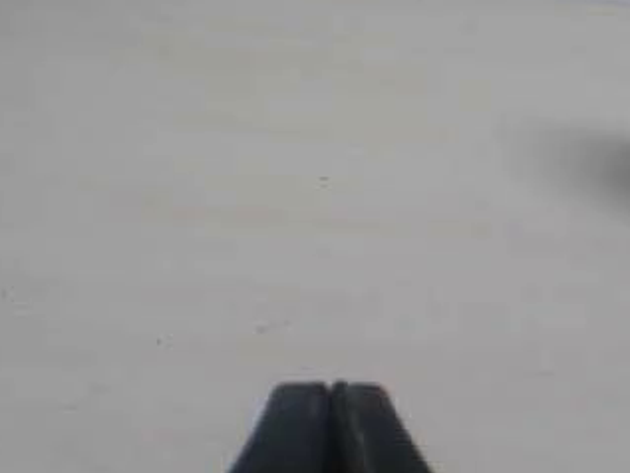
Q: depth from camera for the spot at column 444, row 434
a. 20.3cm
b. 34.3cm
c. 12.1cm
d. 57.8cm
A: b
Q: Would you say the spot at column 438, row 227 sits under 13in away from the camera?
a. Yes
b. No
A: b
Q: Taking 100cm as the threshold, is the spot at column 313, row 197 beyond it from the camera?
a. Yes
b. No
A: b
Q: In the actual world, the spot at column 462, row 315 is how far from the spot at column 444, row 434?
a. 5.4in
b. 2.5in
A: b
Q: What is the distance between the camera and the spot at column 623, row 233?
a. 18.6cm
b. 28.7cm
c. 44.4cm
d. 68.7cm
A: c
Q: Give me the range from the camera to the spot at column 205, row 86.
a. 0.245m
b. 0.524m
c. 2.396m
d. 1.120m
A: b
